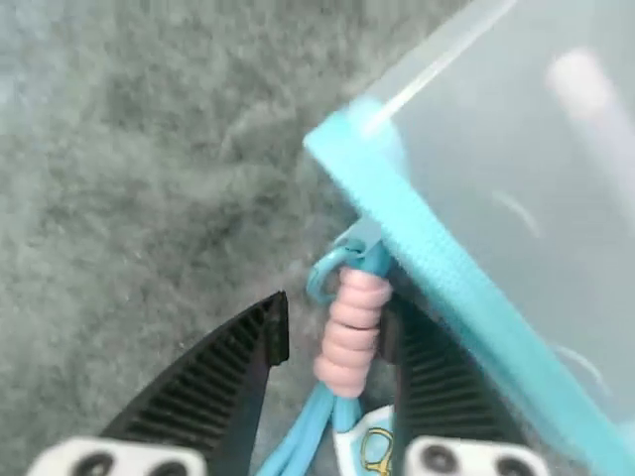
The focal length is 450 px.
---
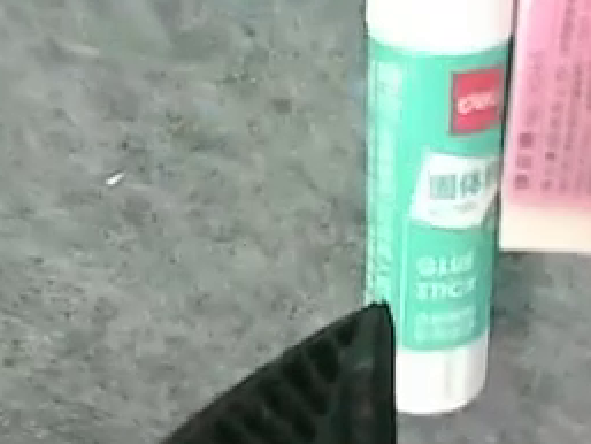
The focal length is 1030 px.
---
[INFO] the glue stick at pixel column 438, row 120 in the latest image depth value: 14.0 cm
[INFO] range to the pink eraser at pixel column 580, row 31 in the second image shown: 13.4 cm
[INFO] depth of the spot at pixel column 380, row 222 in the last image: 15.2 cm
